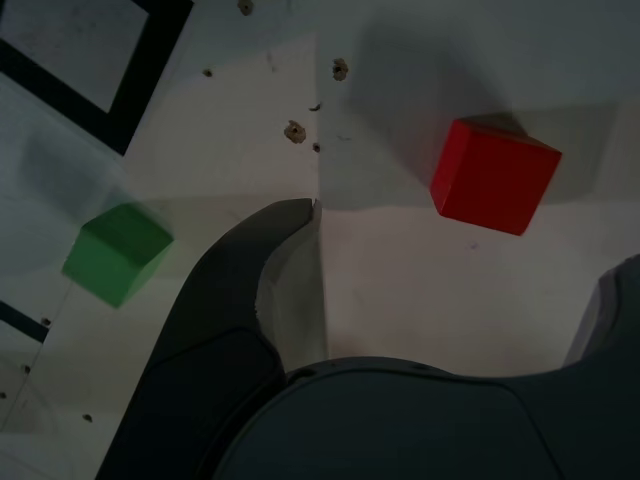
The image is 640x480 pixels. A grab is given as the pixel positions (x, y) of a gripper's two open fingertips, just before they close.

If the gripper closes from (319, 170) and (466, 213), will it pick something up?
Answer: No

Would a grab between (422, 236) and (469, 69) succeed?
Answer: Yes

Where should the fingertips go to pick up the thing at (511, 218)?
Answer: [[402, 151], [563, 186]]

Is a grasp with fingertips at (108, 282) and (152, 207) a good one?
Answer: Yes

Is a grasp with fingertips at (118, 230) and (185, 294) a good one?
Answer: No

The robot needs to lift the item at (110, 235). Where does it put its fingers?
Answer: [[86, 213], [171, 283]]

